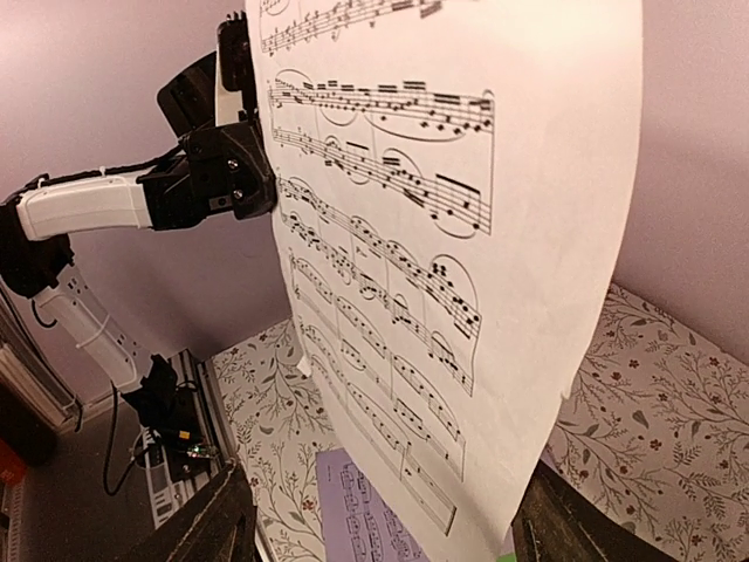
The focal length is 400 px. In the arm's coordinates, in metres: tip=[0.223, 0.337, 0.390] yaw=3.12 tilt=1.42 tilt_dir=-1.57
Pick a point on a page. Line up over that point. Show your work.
Page: pixel (396, 240)
Spot straight below the gripper: below the picture
Error right in the picture: about 0.013 m
Error up in the picture: about 0.051 m
Picture right, in the arm's axes = (cos(yaw), sin(yaw)) = (cos(3.12), sin(3.12)) = (-1.000, 0.022)
Picture up, in the arm's axes = (-sin(yaw), cos(yaw)) = (-0.022, -1.000)
Move = error right * picture right + error up * picture up = 0.013 * (-1.000, 0.022) + 0.051 * (-0.022, -1.000) = (-0.014, -0.051) m
Goal = tip + move = (0.223, 0.337) + (-0.014, -0.051) = (0.209, 0.286) m
Length of the move = sqrt((-0.014)^2 + (-0.051)^2) = 0.053 m
Lined up to begin with (within 0.02 m)? 0.053 >= 0.02, so no
